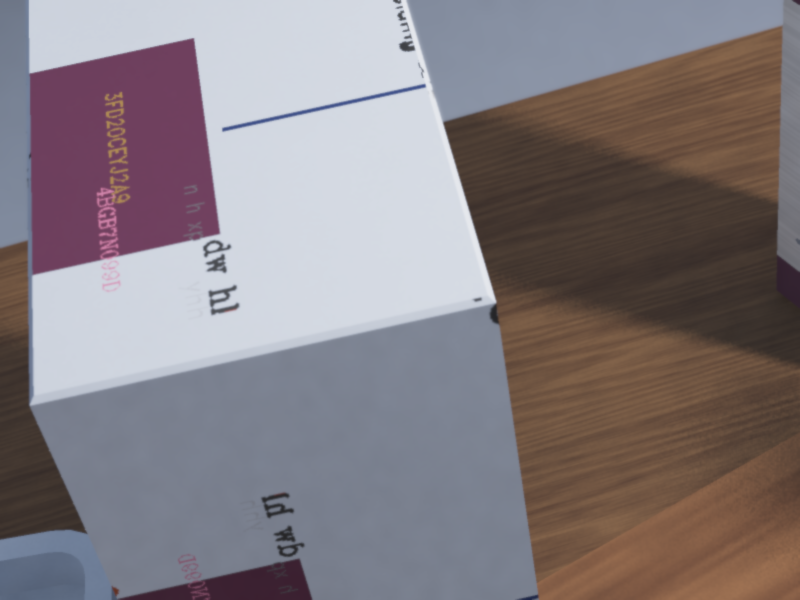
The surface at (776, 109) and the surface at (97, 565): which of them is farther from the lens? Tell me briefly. The surface at (776, 109).
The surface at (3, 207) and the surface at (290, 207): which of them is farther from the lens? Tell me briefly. The surface at (3, 207).
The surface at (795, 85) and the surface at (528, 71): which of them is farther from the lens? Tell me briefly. The surface at (528, 71).
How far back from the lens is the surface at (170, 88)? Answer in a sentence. I'd estimate 25.3 cm.
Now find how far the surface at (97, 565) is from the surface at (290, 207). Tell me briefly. roughly 21.9 cm
